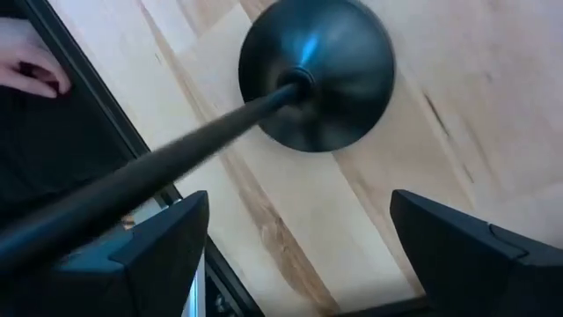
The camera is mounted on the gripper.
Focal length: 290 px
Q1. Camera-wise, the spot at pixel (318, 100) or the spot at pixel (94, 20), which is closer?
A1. the spot at pixel (318, 100)

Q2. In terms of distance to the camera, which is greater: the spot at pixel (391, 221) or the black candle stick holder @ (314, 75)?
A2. the spot at pixel (391, 221)

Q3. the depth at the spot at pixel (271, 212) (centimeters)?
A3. 16.6 cm

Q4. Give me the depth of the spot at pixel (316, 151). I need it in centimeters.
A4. 13.9 cm

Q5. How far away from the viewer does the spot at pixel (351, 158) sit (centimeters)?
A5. 14.0 cm

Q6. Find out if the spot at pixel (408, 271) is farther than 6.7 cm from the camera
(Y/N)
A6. Y

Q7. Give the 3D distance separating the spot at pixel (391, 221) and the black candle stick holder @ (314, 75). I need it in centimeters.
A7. 8.4 cm

